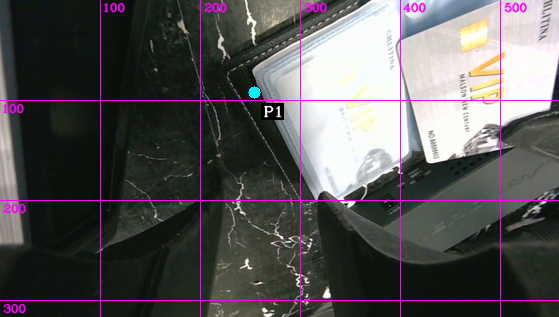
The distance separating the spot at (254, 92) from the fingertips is 58 mm.
